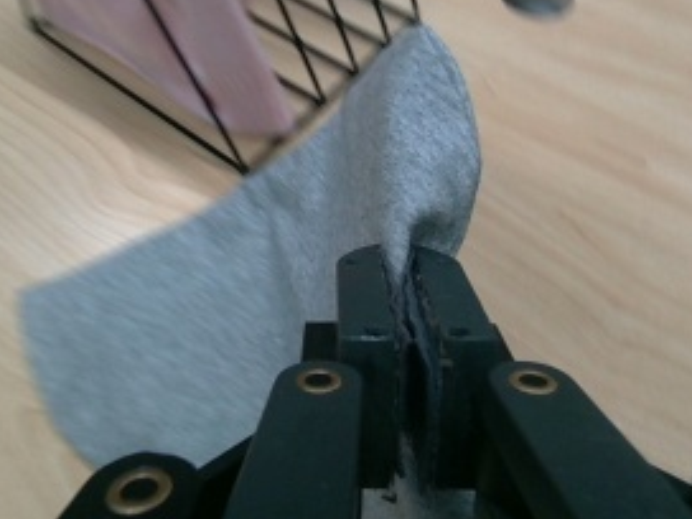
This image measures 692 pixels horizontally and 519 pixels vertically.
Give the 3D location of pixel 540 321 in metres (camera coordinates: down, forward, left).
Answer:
(0.028, 0.248, -0.087)

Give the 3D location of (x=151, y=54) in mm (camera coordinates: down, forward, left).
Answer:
(-101, 271, 96)

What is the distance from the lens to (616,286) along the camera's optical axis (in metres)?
0.257

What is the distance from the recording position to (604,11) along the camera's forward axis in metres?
0.356

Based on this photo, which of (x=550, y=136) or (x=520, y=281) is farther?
(x=550, y=136)

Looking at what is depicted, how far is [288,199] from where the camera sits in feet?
0.895

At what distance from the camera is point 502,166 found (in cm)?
29.2

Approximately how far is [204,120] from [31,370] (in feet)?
0.501

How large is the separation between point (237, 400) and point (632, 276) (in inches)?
7.45

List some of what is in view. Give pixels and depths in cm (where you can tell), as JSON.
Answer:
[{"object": "grey cloth", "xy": [344, 207]}, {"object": "pink cloth", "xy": [207, 24], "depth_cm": 24.0}, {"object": "wire rack", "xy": [319, 29]}]

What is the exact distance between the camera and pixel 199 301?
9.86 inches

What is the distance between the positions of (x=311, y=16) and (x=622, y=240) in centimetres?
23.0

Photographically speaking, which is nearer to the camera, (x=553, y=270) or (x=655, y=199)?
(x=553, y=270)

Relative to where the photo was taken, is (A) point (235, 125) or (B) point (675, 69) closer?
(A) point (235, 125)

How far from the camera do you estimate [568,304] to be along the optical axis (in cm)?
25.2

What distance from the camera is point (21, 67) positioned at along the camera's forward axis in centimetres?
33.0

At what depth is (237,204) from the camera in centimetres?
27.5

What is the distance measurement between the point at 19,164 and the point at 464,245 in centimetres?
23.7
